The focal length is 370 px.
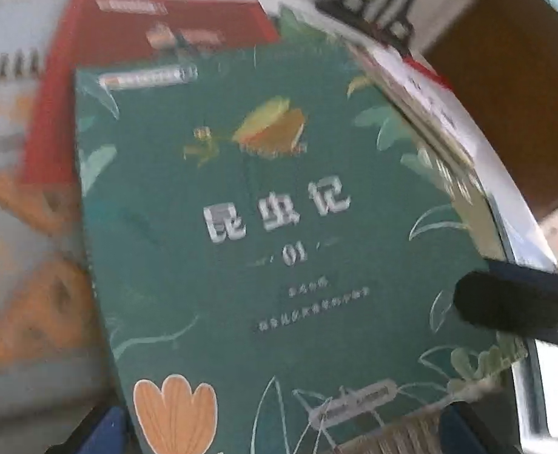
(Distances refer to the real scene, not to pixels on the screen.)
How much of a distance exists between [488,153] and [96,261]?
49.4cm

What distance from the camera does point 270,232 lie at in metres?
0.144

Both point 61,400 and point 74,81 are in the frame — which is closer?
point 61,400

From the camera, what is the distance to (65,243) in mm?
137

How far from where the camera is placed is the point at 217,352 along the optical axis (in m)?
0.118

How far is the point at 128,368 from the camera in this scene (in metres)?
0.108

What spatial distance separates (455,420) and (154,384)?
0.094 metres

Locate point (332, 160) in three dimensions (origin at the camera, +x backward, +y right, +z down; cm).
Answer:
(-16.7, 2.4, -3.1)

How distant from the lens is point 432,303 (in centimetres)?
13.4

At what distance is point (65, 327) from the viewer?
0.391 ft

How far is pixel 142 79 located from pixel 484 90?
1.780ft

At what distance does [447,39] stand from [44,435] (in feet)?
2.409

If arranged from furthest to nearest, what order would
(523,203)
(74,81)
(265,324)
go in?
1. (523,203)
2. (74,81)
3. (265,324)

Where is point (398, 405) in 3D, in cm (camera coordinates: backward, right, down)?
(-11.5, 4.2, 6.1)

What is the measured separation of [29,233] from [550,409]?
33.1cm

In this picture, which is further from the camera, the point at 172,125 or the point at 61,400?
the point at 172,125

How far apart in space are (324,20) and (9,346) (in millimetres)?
470

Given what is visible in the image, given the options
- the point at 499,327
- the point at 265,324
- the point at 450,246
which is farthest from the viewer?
the point at 450,246

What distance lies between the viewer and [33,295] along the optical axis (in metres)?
0.119

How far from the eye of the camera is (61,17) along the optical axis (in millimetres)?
212

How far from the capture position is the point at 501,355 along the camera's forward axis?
12.5 cm

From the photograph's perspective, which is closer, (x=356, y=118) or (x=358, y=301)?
(x=358, y=301)

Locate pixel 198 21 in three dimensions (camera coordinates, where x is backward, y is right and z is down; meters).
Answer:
(-0.260, -0.062, -0.166)
